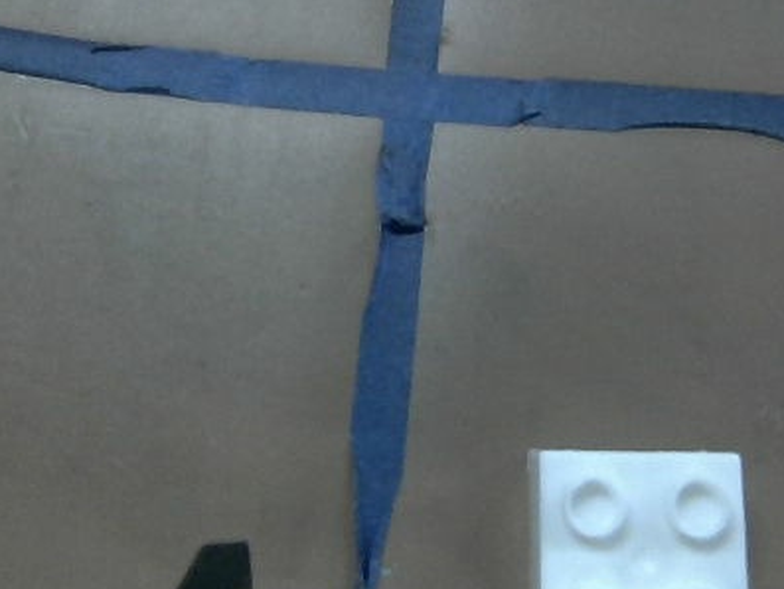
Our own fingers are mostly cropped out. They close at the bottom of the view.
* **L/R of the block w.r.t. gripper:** Right
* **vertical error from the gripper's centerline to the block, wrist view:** 1.0 cm up
